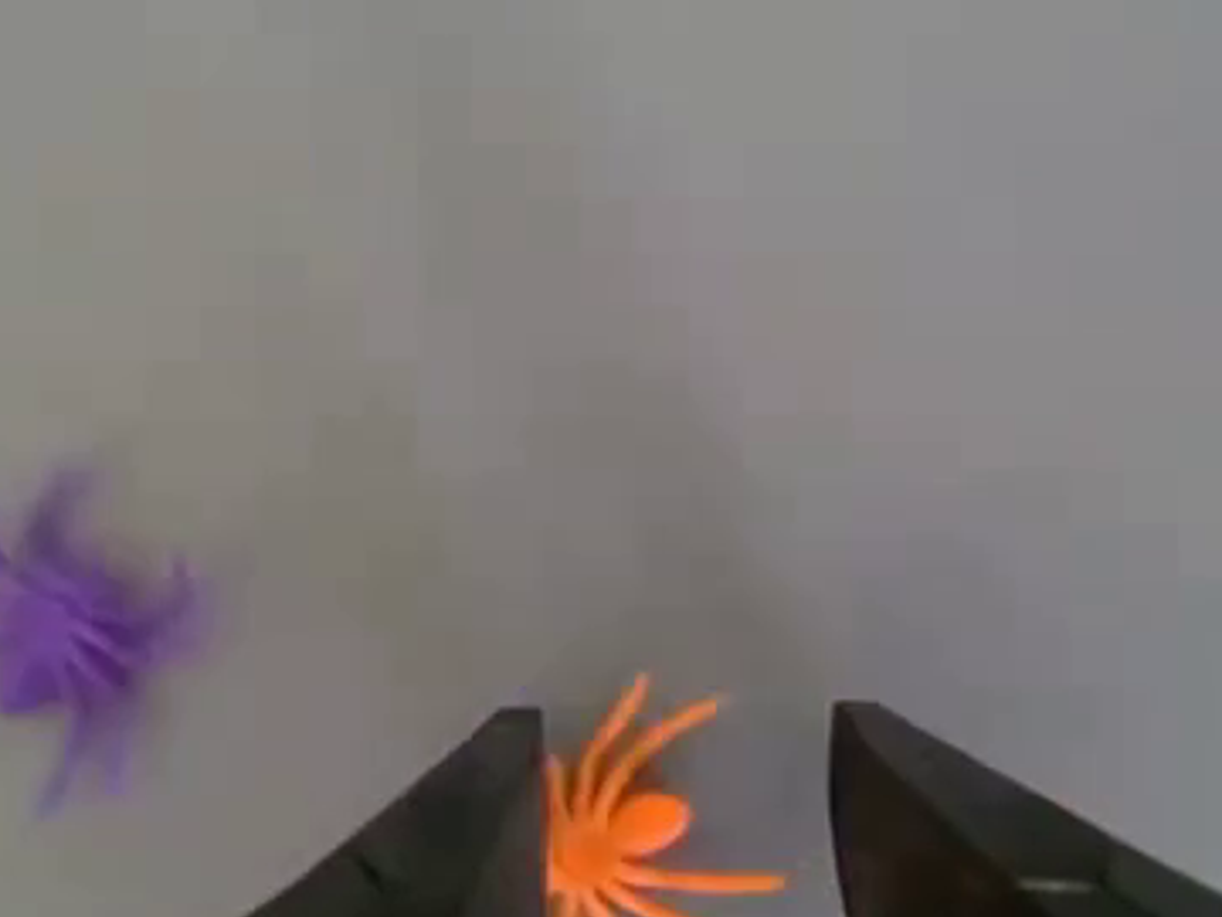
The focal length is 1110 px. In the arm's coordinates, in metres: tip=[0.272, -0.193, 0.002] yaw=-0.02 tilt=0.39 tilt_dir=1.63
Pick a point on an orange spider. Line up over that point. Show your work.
Orange spider: pixel (626, 854)
Where the gripper would land: (682, 760)
Error right in the image ≈ -0.006 m
Error up in the image ≈ -0.010 m
Image right, in the arm's axes = (cos(yaw), sin(yaw)) = (cos(-0.02), sin(-0.02)) = (1.000, -0.020)
Image up, in the arm's axes = (-sin(yaw), cos(yaw)) = (0.020, 1.000)
Move = error right × image right + error up × image up = -0.006 × (1.000, -0.020) + (-0.010) × (0.020, 1.000) = (-0.006, -0.010) m
New position = tip + move = (0.272, -0.193) + (-0.006, -0.010) = (0.266, -0.203) m
Distance to move = √((-0.006)² + (-0.010)²) = 0.012 m
Lined up to begin with (within 0.02 m)? 0.012 < 0.02, so yes
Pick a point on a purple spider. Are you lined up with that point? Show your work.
Purple spider: pixel (49, 626)
Where the gripper would land: (682, 760)
Error right in the image ≈ -0.066 m
Error up in the image ≈ 0.014 m
Image right, in the arm's axes = (cos(yaw), sin(yaw)) = (cos(-0.02), sin(-0.02)) = (1.000, -0.020)
Image up, in the arm's axes = (-sin(yaw), cos(yaw)) = (0.020, 1.000)
Move = error right × image right + error up × image up = -0.066 × (1.000, -0.020) + 0.014 × (0.020, 1.000) = (-0.066, 0.015) m
New position = tip + move = (0.272, -0.193) + (-0.066, 0.015) = (0.206, -0.178) m
Distance to move = √((-0.066)² + 0.015²) = 0.068 m
Lined up (within 0.02 m)? 0.068 ≥ 0.02, so no
